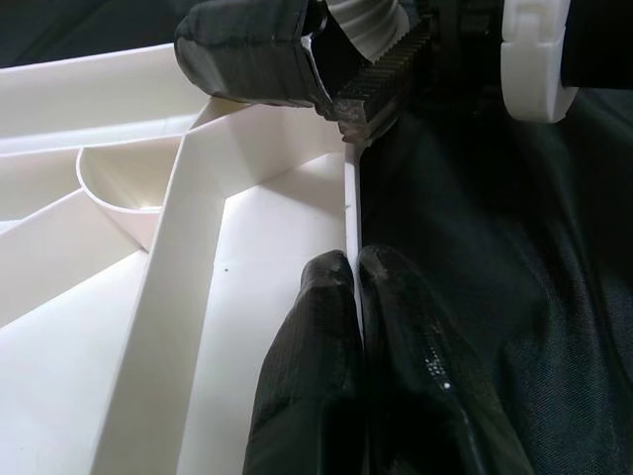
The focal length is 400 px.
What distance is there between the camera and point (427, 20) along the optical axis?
0.116 metres

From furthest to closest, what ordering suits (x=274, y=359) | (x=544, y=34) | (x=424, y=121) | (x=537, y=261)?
(x=424, y=121) → (x=537, y=261) → (x=544, y=34) → (x=274, y=359)

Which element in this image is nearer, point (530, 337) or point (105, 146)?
point (530, 337)

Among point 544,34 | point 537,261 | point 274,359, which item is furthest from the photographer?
point 537,261

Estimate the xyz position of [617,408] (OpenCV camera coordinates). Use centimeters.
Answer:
(7.8, 4.5, 10.4)

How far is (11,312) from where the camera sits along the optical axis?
0.521 ft

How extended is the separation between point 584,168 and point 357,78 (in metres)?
0.090

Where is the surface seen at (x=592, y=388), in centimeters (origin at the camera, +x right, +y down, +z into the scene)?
(7.3, 4.1, 10.6)

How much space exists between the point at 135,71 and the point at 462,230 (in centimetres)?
15.9

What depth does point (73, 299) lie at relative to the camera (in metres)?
0.162

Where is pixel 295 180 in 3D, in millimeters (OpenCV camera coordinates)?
(-10, -23, 169)

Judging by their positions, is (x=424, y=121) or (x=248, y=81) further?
(x=424, y=121)

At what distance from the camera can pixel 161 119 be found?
0.638ft

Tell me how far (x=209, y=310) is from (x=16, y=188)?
0.354ft

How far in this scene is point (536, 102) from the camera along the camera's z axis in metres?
0.107

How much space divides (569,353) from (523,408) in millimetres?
21

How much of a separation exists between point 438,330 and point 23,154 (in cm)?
17.8

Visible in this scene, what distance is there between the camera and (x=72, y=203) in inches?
5.81

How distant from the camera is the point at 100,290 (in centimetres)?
16.2

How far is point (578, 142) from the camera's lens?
144 mm

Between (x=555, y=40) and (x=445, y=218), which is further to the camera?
(x=445, y=218)

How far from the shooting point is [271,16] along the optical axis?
10.1 centimetres

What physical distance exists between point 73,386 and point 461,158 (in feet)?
0.530
